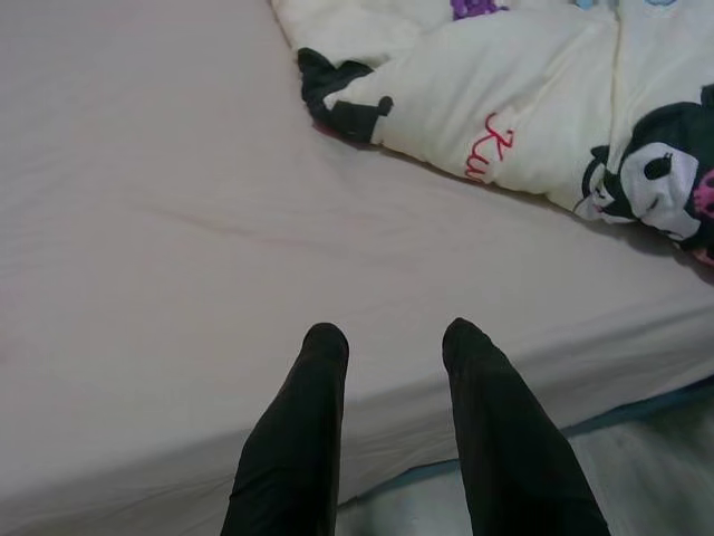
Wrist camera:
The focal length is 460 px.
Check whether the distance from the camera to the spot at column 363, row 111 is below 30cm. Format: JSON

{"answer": false}

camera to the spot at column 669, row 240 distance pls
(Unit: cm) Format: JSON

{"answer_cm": 42.0}

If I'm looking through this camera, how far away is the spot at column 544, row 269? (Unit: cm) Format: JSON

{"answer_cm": 40.8}

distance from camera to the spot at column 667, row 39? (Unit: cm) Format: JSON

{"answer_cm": 40.8}

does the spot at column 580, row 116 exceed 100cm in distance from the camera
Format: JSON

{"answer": false}

